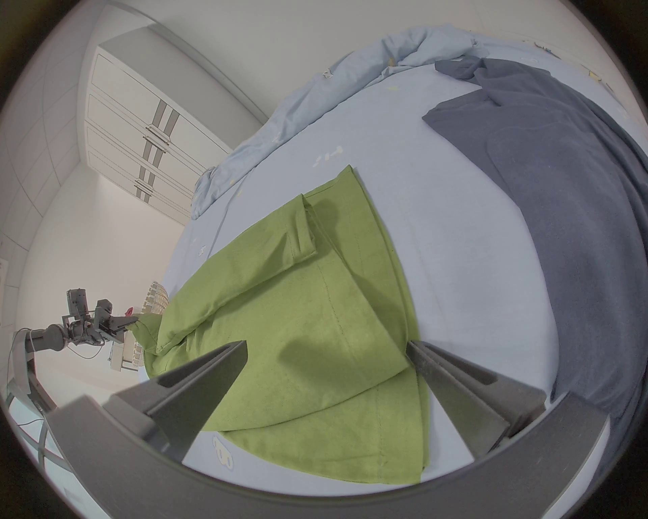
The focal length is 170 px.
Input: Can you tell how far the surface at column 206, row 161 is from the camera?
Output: Around 1.050m
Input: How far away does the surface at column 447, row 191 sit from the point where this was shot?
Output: Around 0.112m
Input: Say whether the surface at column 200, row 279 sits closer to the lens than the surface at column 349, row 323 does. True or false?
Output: False
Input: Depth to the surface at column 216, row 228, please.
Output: Around 0.419m
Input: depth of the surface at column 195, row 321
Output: Around 0.184m
